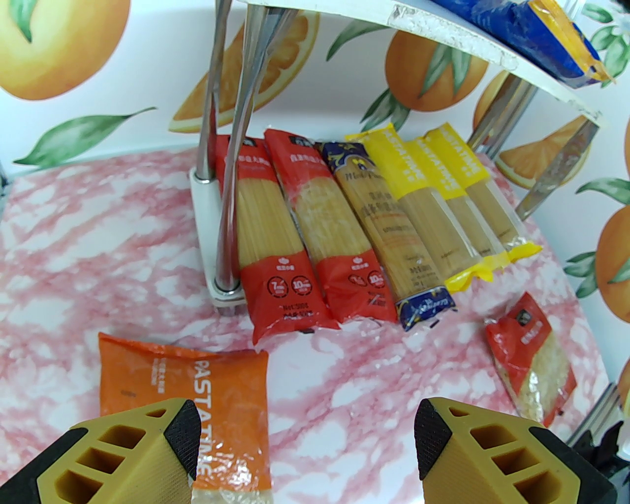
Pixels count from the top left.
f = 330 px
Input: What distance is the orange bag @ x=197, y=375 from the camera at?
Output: about 29 cm
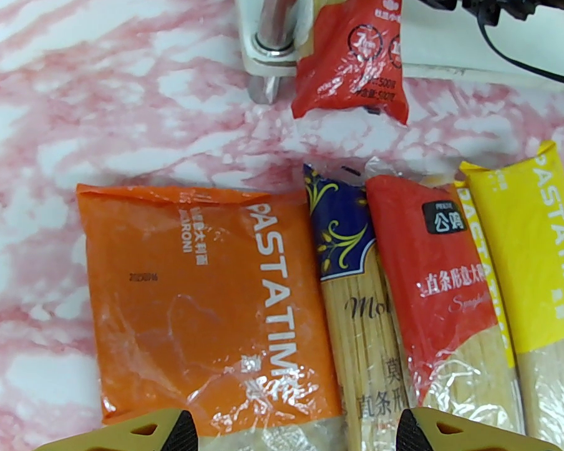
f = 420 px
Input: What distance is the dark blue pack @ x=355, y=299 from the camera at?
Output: about 23 cm
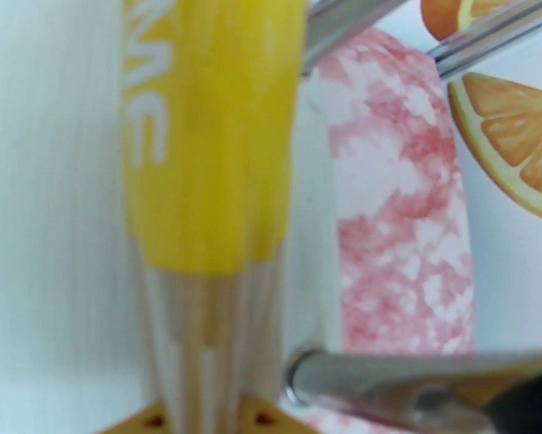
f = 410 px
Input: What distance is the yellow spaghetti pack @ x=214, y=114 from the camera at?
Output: about 5 cm
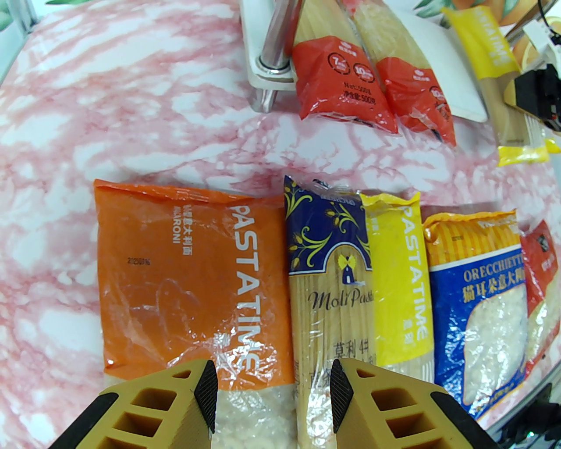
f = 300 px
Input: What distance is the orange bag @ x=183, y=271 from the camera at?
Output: about 18 cm
